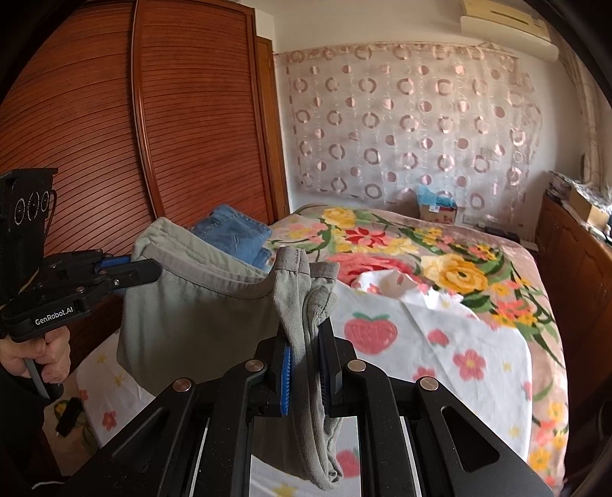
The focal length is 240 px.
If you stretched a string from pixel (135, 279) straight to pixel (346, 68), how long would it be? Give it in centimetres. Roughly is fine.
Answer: 207 cm
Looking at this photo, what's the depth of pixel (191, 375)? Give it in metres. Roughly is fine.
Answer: 0.15 m
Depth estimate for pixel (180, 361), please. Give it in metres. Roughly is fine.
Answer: 0.15 m
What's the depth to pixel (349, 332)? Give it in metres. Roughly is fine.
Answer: 0.32 m
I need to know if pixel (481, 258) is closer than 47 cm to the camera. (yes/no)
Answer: No
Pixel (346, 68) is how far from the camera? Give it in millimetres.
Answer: 1420 mm
